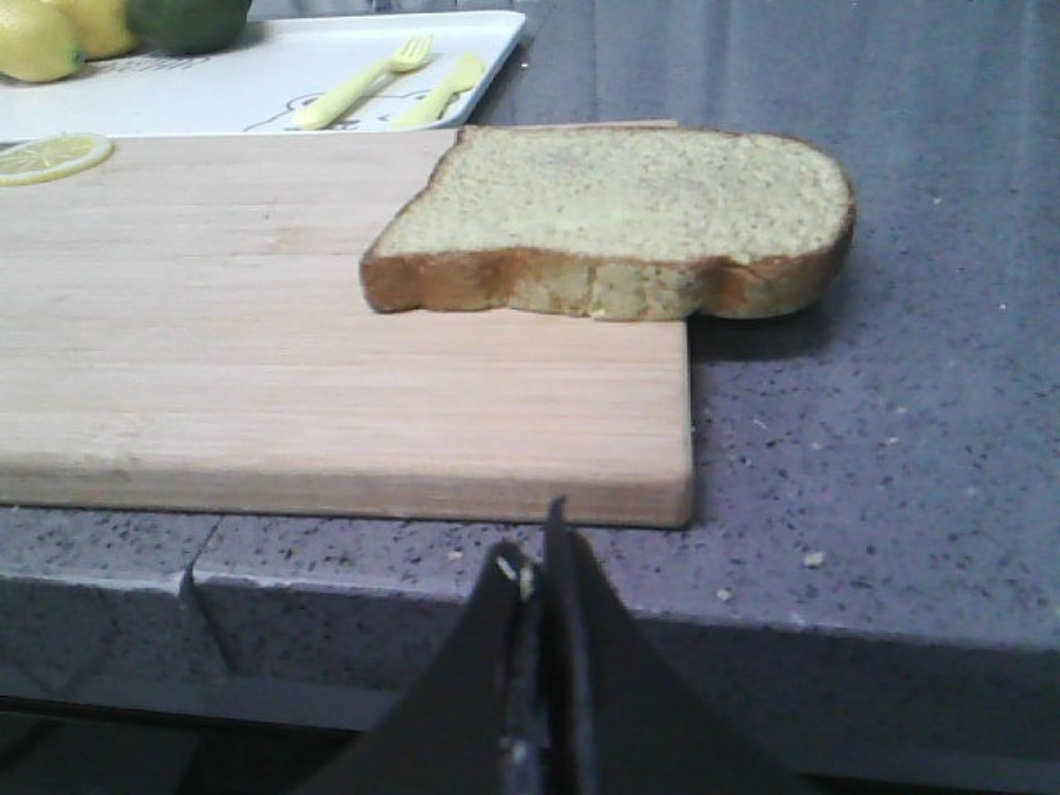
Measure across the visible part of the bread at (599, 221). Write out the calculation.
Physical span ≈ 14.3 cm
Edges: (390, 221), (853, 221)
Span in pixels = 853 − 390 = 463 px
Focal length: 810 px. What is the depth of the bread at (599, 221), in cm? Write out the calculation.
Depth = focal length × physical span ÷ span in pixels = 810 × 14.3 ÷ 463 = 25.0 cm
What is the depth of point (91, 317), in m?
0.264
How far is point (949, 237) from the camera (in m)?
0.296
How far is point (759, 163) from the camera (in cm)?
28.1
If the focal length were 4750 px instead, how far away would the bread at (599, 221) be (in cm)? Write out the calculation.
Depth = focal length × physical span ÷ span in pixels = 4750 × 14.3 ÷ 463 = 146.7 cm
